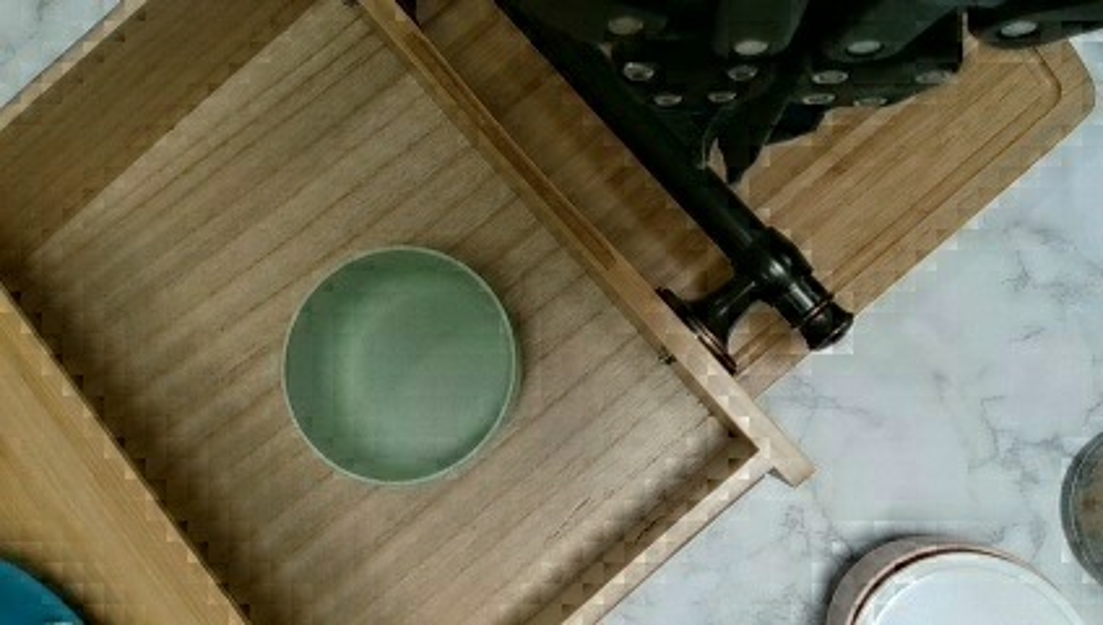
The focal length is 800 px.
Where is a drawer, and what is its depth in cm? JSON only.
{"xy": [196, 194], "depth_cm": 45.1}
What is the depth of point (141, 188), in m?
0.46
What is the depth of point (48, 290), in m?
0.45
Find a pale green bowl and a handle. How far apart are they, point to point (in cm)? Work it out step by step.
Pale green bowl: at (401, 365), depth ≈ 42.2 cm
Handle: at (729, 227), depth ≈ 36.1 cm
Offset in the image plane ≈ 17.3 cm
Depth offset = 42.2 − 36.1 = 6.1 cm
Distance = √(offset in the image plane² + depth offset²) = √(17.3² + 6.1²) = 18.3 cm
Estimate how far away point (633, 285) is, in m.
0.34
